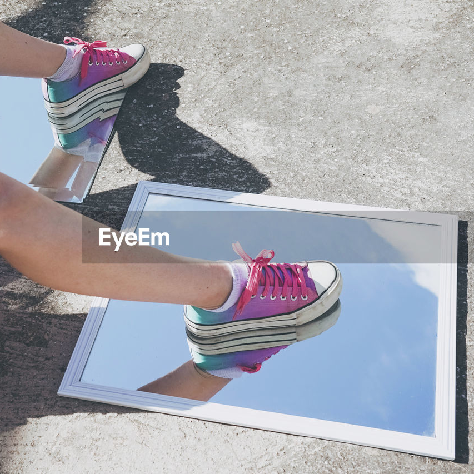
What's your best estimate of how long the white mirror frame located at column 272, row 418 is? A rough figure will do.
0.6 metres.
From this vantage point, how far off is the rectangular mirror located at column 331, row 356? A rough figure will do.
1.4 metres.
